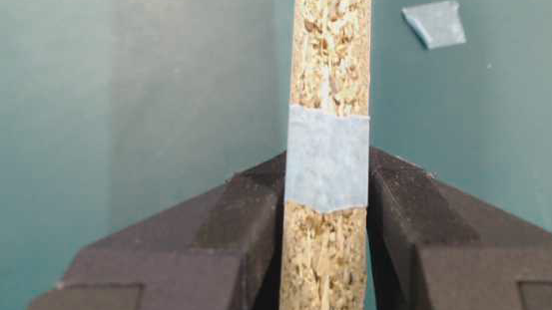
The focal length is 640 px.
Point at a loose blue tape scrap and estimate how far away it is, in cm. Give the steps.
Position in the image: (436, 23)
Opposite edges: (412, 29), (460, 20)
Apparent size = sqrt((460 - 412)^2 + (29 - 20)^2) = 49 px
True size: about 1.7 cm
Distance from the camera = focal length * true size / apparent size = 640 * 1.7 / 49 = 22.2 cm
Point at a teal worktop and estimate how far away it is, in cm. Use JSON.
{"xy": [130, 37], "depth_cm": 21.9}
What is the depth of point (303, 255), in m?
0.11
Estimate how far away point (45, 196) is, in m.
0.20
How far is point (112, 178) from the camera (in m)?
0.20
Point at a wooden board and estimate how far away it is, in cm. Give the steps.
Position in the image: (327, 107)
Opposite edges: (288, 130), (368, 133)
Apparent size = sqrt((368 - 288)^2 + (133 - 130)^2) = 80 px
True size: about 1.5 cm
Distance from the camera = focal length * true size / apparent size = 640 * 1.5 / 80 = 12.0 cm
